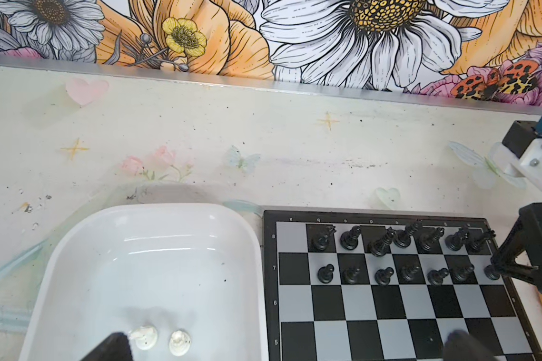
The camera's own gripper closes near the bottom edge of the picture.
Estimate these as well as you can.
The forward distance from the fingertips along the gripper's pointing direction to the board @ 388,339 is 14 cm.
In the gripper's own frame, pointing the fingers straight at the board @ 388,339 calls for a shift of 10 cm right and 18 cm down.
